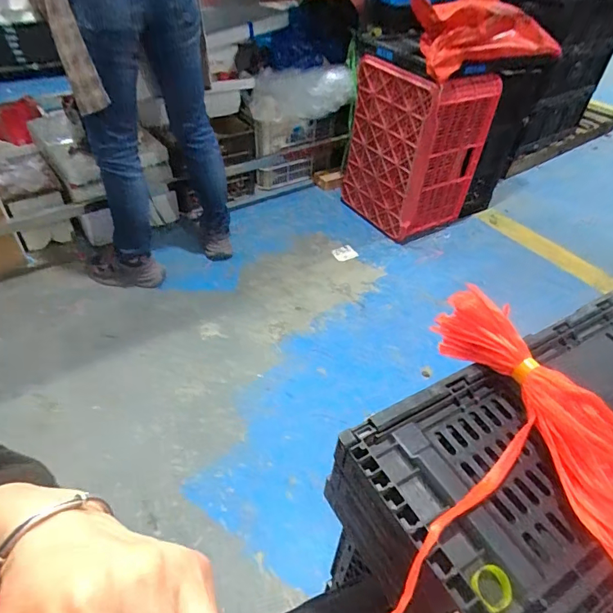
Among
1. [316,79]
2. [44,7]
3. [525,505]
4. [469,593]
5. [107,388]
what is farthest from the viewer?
[316,79]

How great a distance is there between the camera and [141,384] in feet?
4.169

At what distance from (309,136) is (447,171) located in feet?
2.083

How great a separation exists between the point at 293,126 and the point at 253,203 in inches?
14.24

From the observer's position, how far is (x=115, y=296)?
1.505 m

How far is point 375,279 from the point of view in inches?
65.42

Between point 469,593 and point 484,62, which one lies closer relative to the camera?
point 469,593

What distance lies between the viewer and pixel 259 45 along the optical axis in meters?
1.846

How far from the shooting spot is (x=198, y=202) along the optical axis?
70.20 inches

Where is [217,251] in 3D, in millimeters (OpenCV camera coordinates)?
(-333, -207, 1685)

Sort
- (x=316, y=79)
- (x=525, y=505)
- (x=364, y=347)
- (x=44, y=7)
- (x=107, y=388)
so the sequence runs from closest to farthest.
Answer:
(x=525, y=505)
(x=44, y=7)
(x=107, y=388)
(x=364, y=347)
(x=316, y=79)

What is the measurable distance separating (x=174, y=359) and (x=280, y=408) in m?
0.358

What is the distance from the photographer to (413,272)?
66.01 inches

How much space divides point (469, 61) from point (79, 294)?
1.479m

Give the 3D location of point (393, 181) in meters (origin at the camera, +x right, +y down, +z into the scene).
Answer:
(0.335, -0.483, 1.740)

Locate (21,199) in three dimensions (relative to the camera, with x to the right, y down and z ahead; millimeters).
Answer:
(-919, -345, 1453)

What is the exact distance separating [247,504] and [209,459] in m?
0.149

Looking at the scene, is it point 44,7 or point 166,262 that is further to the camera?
point 166,262

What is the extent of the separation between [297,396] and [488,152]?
1282 mm

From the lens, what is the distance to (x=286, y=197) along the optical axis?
2.088m

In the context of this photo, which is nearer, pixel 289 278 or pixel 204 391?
pixel 204 391

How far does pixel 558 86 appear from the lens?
7.023 ft

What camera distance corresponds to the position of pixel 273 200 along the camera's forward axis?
205.5 cm
